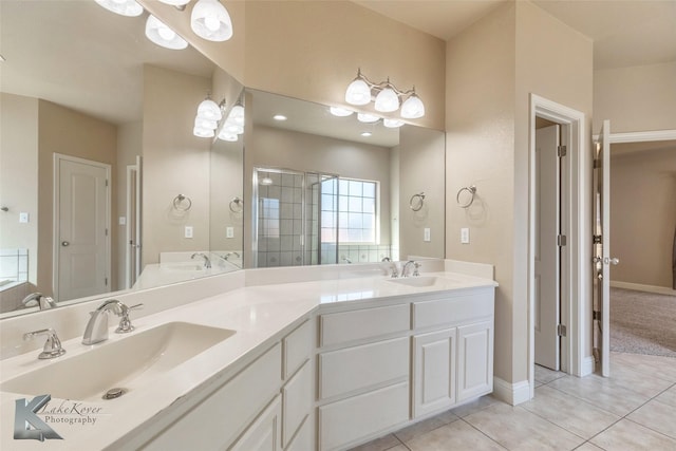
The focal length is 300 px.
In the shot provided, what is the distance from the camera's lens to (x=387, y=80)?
7.52ft

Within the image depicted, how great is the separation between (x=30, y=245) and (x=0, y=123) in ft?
1.10

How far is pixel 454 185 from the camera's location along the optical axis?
2.48m

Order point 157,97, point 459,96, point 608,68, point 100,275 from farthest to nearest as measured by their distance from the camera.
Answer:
point 608,68 > point 459,96 > point 157,97 > point 100,275

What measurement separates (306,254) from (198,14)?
4.70 feet

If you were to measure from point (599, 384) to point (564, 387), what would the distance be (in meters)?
0.29

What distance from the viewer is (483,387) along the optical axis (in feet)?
6.50

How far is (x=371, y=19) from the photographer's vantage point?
2238mm

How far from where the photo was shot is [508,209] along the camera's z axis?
2.05 m

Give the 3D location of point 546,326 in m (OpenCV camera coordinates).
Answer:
(1.82, 0.88, 2.58)

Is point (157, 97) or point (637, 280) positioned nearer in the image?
point (157, 97)

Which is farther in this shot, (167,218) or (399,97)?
(399,97)

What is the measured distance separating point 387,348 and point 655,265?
6.83 metres

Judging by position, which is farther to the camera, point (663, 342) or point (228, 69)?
point (663, 342)

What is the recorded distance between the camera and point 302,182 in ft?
6.79

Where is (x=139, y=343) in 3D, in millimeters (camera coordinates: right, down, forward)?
(-682, 408, 1021)

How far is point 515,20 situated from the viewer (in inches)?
80.7

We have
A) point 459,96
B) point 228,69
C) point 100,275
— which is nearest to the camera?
point 100,275

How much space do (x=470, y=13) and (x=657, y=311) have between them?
497 centimetres

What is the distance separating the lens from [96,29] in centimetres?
107

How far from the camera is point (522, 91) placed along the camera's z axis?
207 centimetres

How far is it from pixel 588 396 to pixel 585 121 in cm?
212

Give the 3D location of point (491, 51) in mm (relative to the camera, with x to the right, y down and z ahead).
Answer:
(1145, -1298, 2207)
